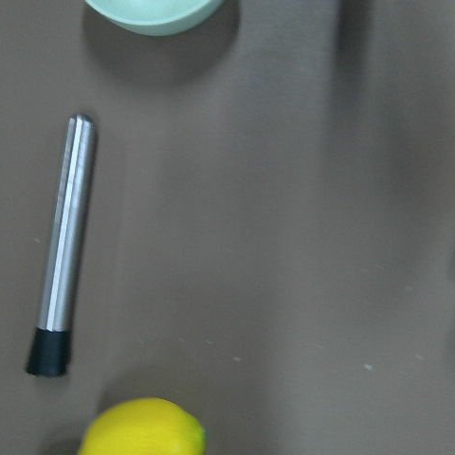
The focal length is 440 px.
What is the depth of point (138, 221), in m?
0.359
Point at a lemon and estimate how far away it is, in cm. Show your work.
Position in the image: (142, 426)
Endpoints: (90, 426), (200, 426)
Apparent size = 200 - 90 = 110 px
Actual size ≈ 7.7 cm
Distance from the camera = focal length × actual size / apparent size = 440 × 7.7 / 110 = 30.8 cm
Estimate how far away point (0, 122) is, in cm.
38.1
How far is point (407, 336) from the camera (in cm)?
32.4
